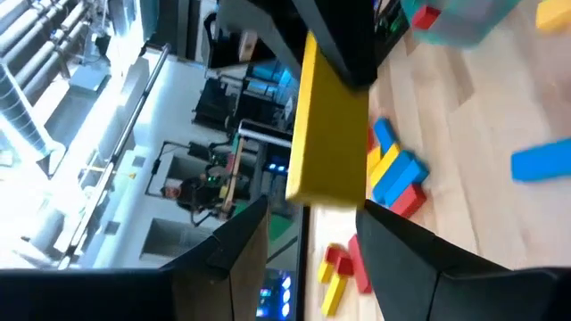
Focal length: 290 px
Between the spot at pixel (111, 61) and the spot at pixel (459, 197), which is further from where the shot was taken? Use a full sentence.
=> Checking the spot at pixel (459, 197) against the spot at pixel (111, 61), the farther from the camera turns out to be the spot at pixel (111, 61).
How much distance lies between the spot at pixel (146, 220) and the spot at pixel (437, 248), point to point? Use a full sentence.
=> The Euclidean distance from the spot at pixel (146, 220) to the spot at pixel (437, 248) measures 4.11 m.
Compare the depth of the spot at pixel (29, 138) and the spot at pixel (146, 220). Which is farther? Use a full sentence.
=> In terms of distance to the camera, between the spot at pixel (29, 138) and the spot at pixel (146, 220) the larger belongs to the spot at pixel (146, 220).
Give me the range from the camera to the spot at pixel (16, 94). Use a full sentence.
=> The camera is separated from the spot at pixel (16, 94) by 2.11 m.
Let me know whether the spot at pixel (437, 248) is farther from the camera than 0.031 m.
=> yes
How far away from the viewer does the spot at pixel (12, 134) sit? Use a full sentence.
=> From the look of it, the spot at pixel (12, 134) is 2.29 m from the camera.
